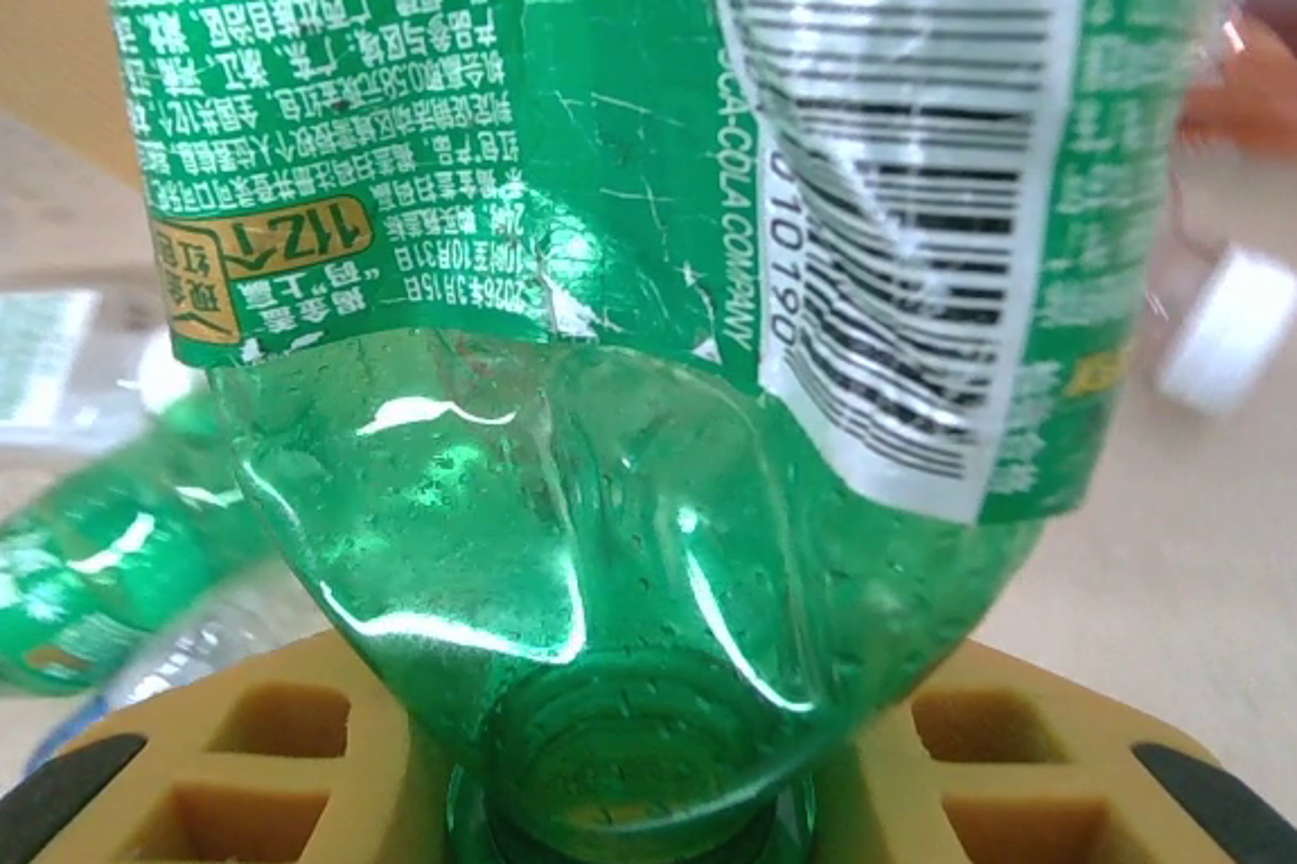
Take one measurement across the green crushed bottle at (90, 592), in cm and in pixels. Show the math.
Real size ≈ 5.5 cm
Edges: (28, 505), (132, 650)
Apparent size = sqrt((132 - 28)^2 + (650 - 505)^2) = 178 px
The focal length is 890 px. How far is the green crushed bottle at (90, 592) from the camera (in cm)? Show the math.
Depth = focal length * real size / apparent size = 890 * 5.5 / 178 = 27.5 cm
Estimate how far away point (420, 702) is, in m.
0.07
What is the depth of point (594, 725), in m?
0.06
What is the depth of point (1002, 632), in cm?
23.1
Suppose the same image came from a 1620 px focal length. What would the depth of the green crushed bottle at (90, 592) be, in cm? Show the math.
Depth = focal length * real size / apparent size = 1620 * 5.5 / 178 = 50.1 cm
